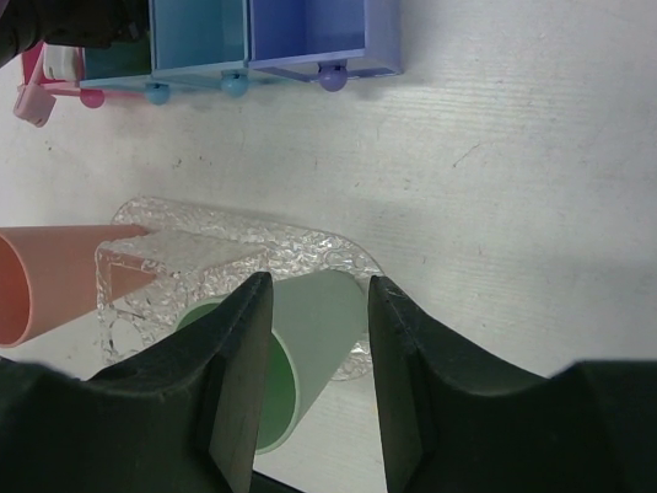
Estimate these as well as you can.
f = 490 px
Operator: How far are the pincers' tips from the green cup at [321, 317]? Roughly is fine. Don't use digits.
Robot: Fourteen centimetres.
